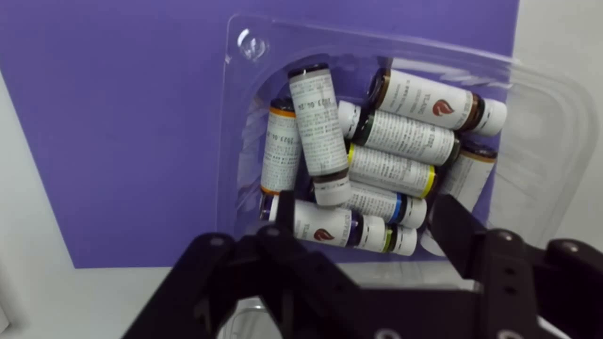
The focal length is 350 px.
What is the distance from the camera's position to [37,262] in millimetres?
286

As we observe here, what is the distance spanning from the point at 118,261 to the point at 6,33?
0.175 meters

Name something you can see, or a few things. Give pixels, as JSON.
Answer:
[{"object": "clear plastic box", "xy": [375, 39]}]

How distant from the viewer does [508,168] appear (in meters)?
0.231

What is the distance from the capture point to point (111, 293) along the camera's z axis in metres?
0.296

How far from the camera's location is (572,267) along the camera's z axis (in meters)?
0.107

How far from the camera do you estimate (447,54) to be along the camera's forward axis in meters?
0.206

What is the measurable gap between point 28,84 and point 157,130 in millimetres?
86

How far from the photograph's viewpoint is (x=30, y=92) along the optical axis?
0.229 m

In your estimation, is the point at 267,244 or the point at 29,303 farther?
the point at 29,303

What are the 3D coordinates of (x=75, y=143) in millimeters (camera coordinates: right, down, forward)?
(-159, -20, 241)

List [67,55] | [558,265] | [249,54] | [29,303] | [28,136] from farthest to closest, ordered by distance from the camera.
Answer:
[29,303]
[28,136]
[67,55]
[249,54]
[558,265]

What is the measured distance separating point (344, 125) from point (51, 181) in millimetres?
218

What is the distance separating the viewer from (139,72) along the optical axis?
22.1cm

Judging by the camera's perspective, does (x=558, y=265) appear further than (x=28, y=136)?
No

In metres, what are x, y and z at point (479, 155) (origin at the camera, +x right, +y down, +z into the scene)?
(0.103, -0.010, 0.203)

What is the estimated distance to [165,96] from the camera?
0.226m

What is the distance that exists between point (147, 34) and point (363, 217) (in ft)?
0.575
